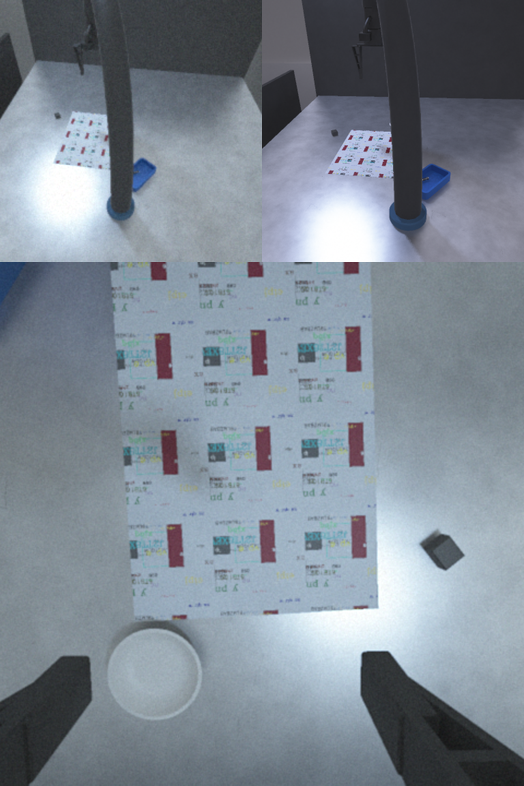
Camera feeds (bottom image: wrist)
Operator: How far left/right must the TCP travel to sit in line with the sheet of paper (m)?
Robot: Right: 0.002 m.
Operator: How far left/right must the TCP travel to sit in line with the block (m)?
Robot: Right: 0.163 m.
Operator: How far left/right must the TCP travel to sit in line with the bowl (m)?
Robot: Left: 0.078 m.
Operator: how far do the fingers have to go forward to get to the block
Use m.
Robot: Roughly 0.210 m.
